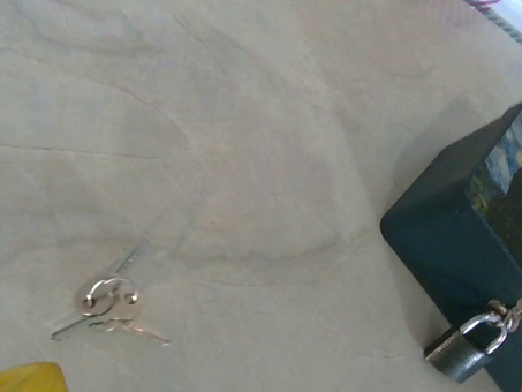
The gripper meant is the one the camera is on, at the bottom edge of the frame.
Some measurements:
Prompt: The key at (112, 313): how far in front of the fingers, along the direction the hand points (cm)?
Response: Around 9.8 cm to go.

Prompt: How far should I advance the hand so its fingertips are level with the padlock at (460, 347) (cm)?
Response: Roughly 14.3 cm.

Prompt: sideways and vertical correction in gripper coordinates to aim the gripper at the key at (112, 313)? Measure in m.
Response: Aligning the claw with the key at (112, 313) in the end effector's frame takes 0.081 m to the left and 0.058 m down.

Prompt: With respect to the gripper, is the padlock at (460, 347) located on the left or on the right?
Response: Looks like right.

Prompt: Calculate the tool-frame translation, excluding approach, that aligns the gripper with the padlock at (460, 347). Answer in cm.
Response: You'd move 10.3 cm to the right and 11.9 cm down.

